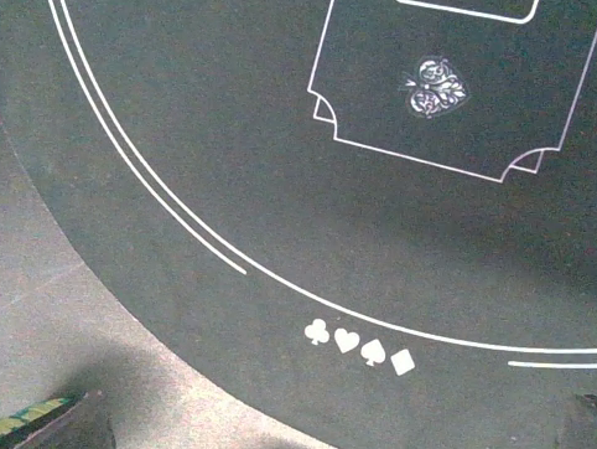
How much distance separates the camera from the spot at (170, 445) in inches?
The z-distance from the camera to the spot at (170, 445) is 8in.

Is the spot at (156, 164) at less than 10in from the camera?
yes

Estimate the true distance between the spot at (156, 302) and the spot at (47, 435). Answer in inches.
From the spot at (156, 302) to the spot at (47, 435) it is 5in.

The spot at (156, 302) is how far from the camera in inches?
The spot at (156, 302) has a depth from the camera of 8in.

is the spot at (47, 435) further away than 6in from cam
no

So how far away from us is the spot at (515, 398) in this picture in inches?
The distance between the camera and the spot at (515, 398) comes out to 6in.

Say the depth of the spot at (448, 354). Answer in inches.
In this image, the depth of the spot at (448, 354) is roughly 6in.

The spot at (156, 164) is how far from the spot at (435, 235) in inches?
The vector from the spot at (435, 235) to the spot at (156, 164) has a length of 4in.

